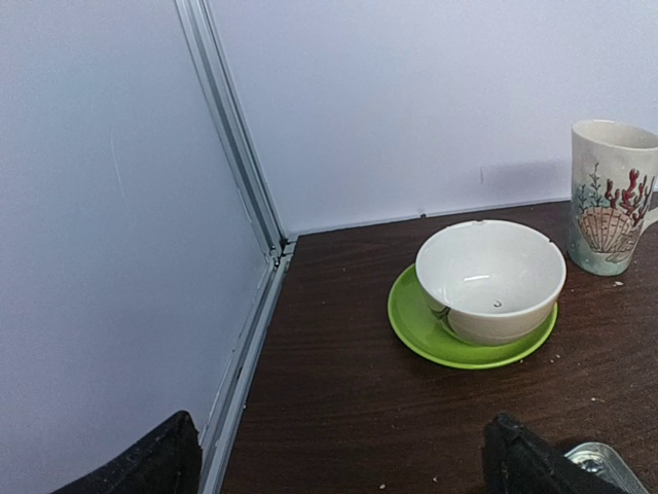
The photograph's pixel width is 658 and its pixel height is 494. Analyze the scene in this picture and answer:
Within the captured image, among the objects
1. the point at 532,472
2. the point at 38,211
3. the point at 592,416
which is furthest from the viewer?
the point at 592,416

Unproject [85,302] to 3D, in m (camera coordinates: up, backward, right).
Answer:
(-0.031, -0.193, -0.172)

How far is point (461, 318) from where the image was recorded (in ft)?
0.713

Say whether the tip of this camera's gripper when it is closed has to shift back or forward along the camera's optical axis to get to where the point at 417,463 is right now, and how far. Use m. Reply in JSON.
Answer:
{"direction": "forward", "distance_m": 0.104}

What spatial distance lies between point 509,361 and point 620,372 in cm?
10.1

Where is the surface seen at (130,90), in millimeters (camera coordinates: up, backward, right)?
(152, -251, -189)

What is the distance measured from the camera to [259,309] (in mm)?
395

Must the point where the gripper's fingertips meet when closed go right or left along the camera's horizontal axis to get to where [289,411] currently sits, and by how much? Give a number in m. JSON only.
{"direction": "left", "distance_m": 0.040}

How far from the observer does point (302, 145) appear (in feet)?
1.482

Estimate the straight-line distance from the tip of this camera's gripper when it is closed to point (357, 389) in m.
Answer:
0.176

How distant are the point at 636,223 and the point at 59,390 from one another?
468 millimetres

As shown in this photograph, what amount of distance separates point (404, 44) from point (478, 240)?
25.9 cm

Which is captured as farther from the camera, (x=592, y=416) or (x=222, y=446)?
(x=222, y=446)

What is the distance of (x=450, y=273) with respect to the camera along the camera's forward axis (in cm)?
28.9

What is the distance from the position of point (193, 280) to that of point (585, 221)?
391mm

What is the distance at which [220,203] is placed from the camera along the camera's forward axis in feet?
1.327

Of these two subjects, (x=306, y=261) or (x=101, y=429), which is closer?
(x=101, y=429)

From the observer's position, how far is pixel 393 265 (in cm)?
38.2

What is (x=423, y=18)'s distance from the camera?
341 mm

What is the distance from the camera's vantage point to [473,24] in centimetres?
33.4

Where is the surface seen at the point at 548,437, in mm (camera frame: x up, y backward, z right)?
(-122, -182, 143)

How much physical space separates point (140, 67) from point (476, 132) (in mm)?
404

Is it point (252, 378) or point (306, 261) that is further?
point (306, 261)

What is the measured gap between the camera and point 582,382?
0.205m

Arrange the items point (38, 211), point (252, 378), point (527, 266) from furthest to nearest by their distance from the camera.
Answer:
point (252, 378), point (527, 266), point (38, 211)

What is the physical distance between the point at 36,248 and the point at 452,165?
0.461 m

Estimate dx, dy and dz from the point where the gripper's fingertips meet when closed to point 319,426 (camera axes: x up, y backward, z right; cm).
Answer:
(-7.4, -14.5, -1.5)
